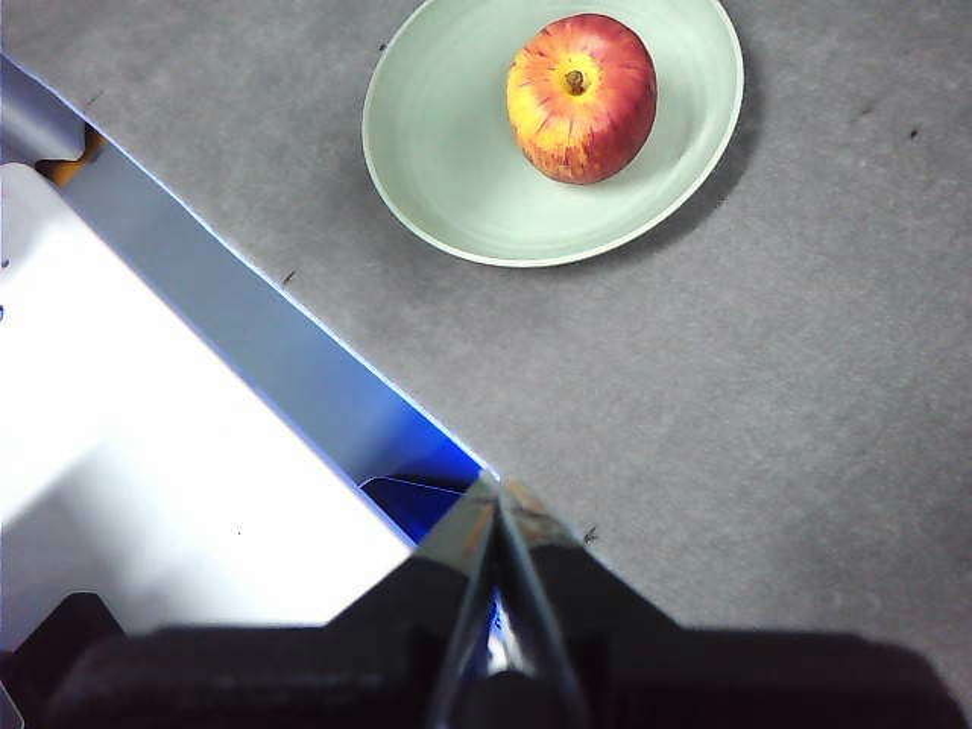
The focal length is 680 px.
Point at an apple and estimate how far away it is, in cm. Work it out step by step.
Pixel: (582, 84)
Endpoints: (506, 98), (655, 98)
Span in the image = 655 - 506 = 149 px
True span ~ 6.8 cm
Distance = focal length * true span / span in the image = 680 * 6.8 / 149 = 31.0 cm
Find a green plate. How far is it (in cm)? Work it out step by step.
Pixel: (450, 170)
Endpoints: (363, 132), (731, 132)
Span in the image = 731 - 363 = 368 px
True span ~ 19.3 cm
Distance = focal length * true span / span in the image = 680 * 19.3 / 368 = 35.7 cm
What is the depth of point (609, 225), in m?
0.346
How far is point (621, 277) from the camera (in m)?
0.345
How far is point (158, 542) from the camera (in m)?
0.355
